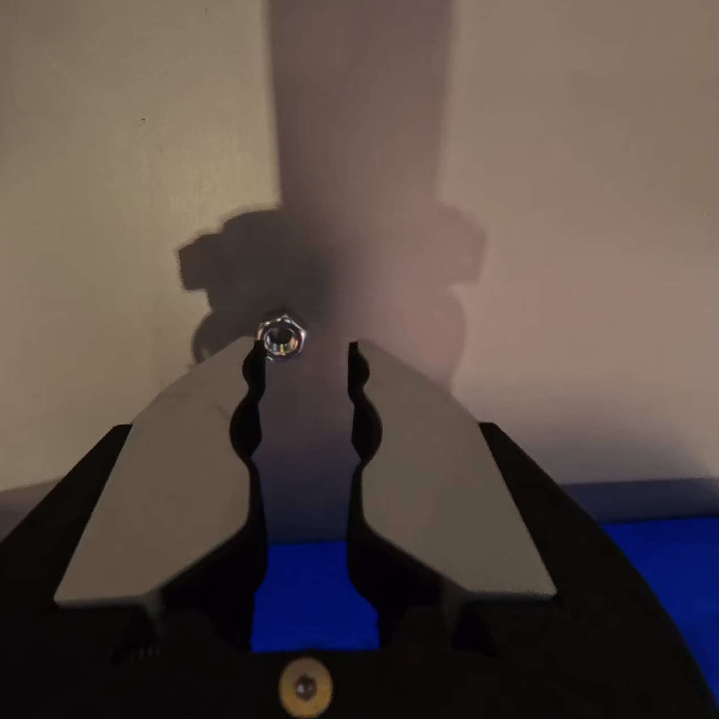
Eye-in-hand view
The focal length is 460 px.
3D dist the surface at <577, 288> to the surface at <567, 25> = 0.080 m
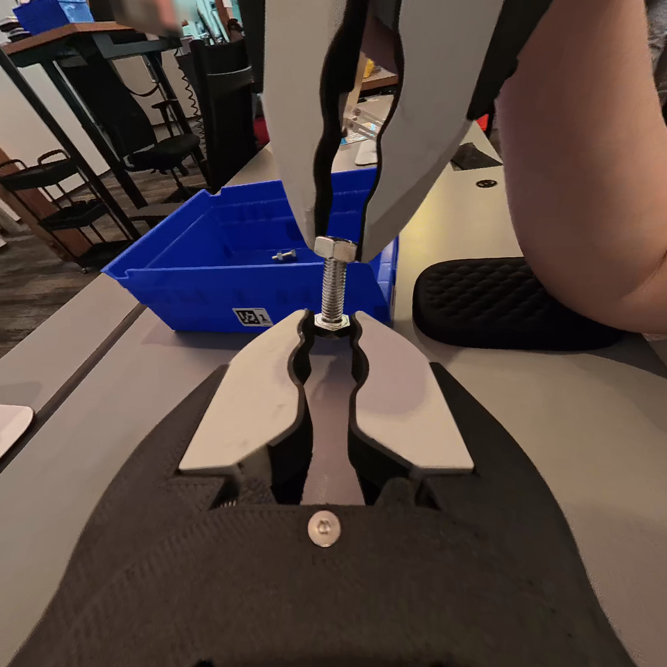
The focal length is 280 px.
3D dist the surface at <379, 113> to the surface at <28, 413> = 1.393 m
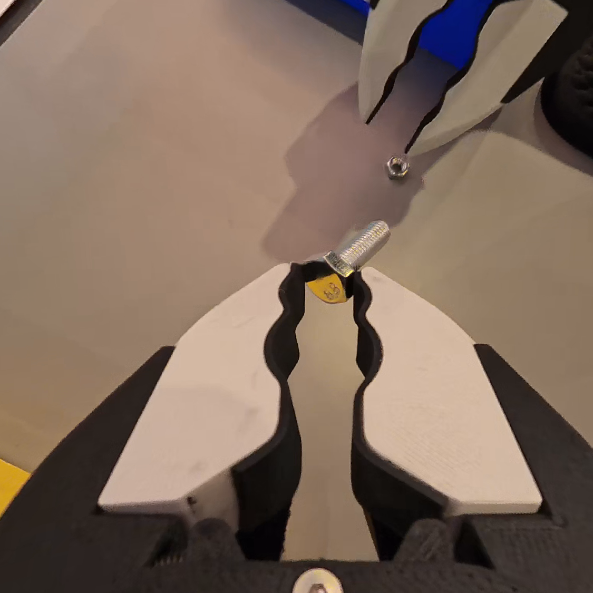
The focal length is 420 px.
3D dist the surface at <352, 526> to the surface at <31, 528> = 0.254 m
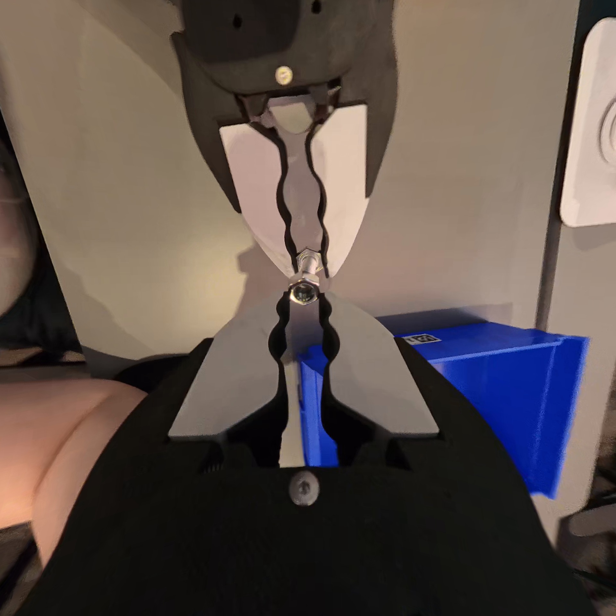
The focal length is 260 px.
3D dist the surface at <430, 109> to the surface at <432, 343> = 0.256 m
